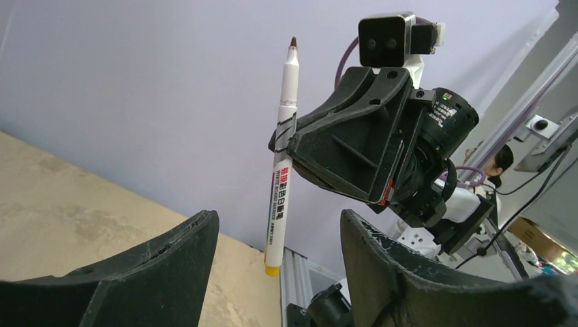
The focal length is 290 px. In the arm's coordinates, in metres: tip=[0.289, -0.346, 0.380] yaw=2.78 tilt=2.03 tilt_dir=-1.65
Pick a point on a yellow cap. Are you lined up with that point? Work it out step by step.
Yellow cap: at (271, 270)
Spot straight below the gripper: below the image
Offset right in the image ≈ 0.016 m
Offset up in the image ≈ 0.010 m
Image right, in the arm's axes = (cos(yaw), sin(yaw)) = (cos(2.78), sin(2.78)) = (-0.935, 0.354)
Image up, in the arm's axes = (-sin(yaw), cos(yaw)) = (-0.354, -0.935)
Move = offset right · image right + offset up · image up = 0.016 · (-0.935, 0.354) + 0.010 · (-0.354, -0.935) = (-0.019, -0.004) m
Target = tip + move = (0.289, -0.346) + (-0.019, -0.004) = (0.270, -0.350) m
Length of the move = √((-0.019)² + (-0.004)²) = 0.019 m
Lined up (within 0.02 m)? 0.019 < 0.02, so yes
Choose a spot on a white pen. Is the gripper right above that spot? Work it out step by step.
White pen: at (287, 105)
Spot straight below the gripper: below the image
Offset right in the image ≈ -0.021 m
Offset up in the image ≈ 0.020 m
Image right, in the arm's axes = (cos(yaw), sin(yaw)) = (cos(2.78), sin(2.78)) = (-0.935, 0.354)
Image up, in the arm's axes = (-sin(yaw), cos(yaw)) = (-0.354, -0.935)
Move = offset right · image right + offset up · image up = -0.021 · (-0.935, 0.354) + 0.020 · (-0.354, -0.935) = (0.013, -0.026) m
Target = tip + move = (0.289, -0.346) + (0.013, -0.026) = (0.302, -0.372) m
Length of the move = √(0.013² + (-0.026)²) = 0.029 m
Lined up (within 0.02 m)? 0.029 ≥ 0.02, so no
